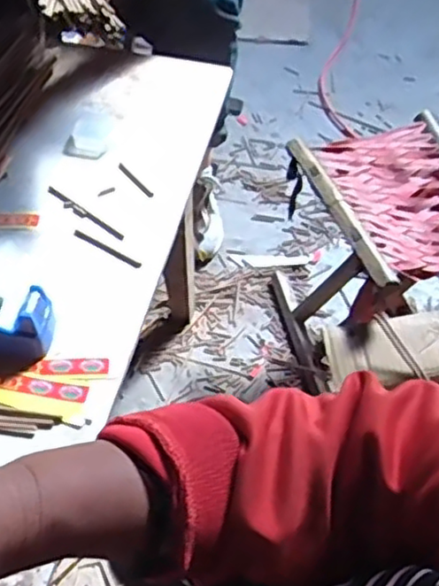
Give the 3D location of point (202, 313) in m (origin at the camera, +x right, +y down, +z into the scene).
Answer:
(-0.030, 0.037, 1.182)

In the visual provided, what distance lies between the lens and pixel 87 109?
83.1 centimetres

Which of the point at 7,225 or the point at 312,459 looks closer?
the point at 312,459

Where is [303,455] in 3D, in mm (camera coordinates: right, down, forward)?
(41, 80, 329)

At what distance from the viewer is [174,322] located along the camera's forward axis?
3.816ft

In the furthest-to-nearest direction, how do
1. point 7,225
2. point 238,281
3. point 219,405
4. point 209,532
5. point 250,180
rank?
1. point 250,180
2. point 238,281
3. point 7,225
4. point 219,405
5. point 209,532

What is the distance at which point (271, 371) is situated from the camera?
43.76 inches

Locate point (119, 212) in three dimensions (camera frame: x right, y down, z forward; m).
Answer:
(-0.105, -0.084, 0.719)

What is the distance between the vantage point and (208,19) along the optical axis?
952mm

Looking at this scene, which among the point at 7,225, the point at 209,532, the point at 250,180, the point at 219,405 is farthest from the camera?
the point at 250,180

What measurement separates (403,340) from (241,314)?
0.39 m

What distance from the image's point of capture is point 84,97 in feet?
2.80

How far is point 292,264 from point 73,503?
1020 millimetres

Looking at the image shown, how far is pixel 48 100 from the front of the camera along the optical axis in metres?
0.83

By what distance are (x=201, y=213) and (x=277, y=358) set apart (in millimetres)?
295

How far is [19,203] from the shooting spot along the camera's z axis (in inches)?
28.54

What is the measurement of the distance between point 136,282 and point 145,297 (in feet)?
0.07

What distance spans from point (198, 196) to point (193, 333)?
0.812ft

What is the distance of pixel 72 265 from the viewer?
26.53 inches

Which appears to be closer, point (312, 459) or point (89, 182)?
point (312, 459)

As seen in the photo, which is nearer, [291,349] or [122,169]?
[122,169]

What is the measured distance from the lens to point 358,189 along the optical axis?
3.158 ft

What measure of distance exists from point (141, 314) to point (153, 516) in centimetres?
34.3
